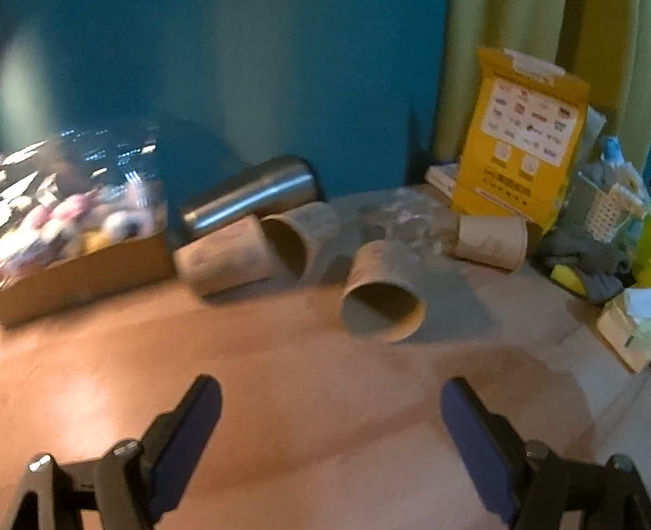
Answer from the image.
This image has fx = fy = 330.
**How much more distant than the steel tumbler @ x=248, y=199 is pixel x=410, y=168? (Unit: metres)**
about 0.181 m

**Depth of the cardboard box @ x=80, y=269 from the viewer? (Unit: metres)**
about 0.288 m

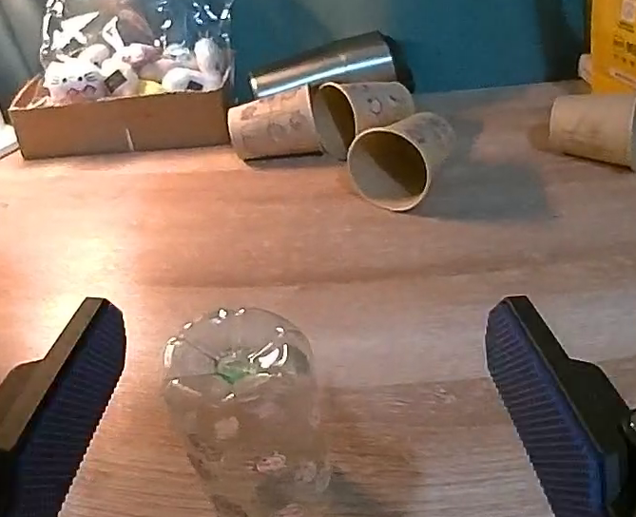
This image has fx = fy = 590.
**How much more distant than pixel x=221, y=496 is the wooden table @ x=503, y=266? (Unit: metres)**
about 0.170 m

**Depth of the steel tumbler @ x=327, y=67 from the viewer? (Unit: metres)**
about 0.601 m

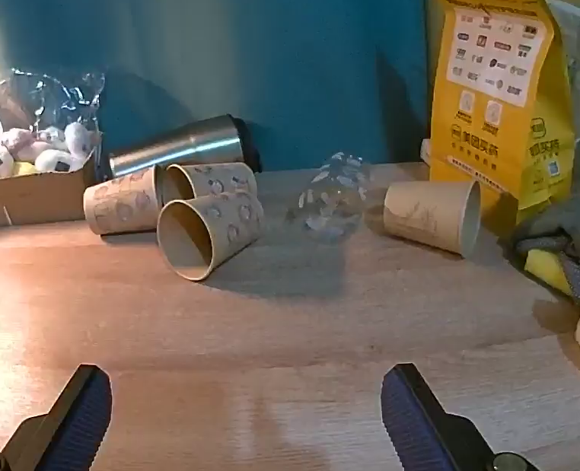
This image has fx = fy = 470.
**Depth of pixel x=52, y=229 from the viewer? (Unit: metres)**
about 0.506 m

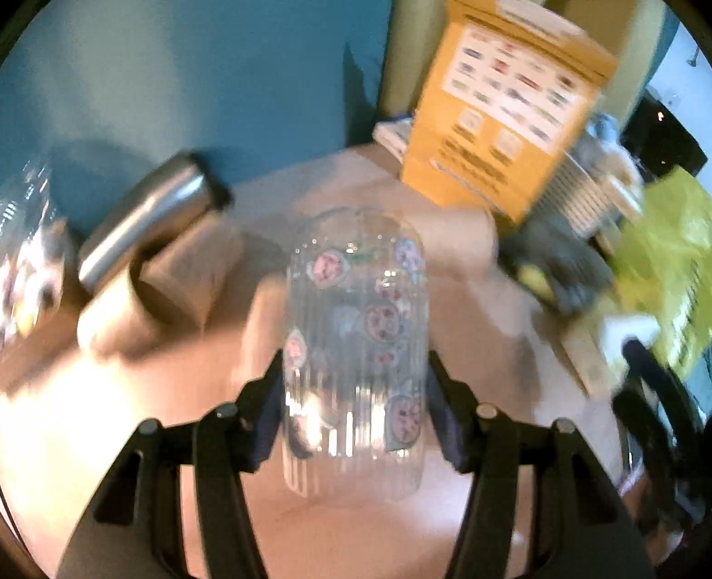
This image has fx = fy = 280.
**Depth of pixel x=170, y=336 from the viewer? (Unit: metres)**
about 0.222 m

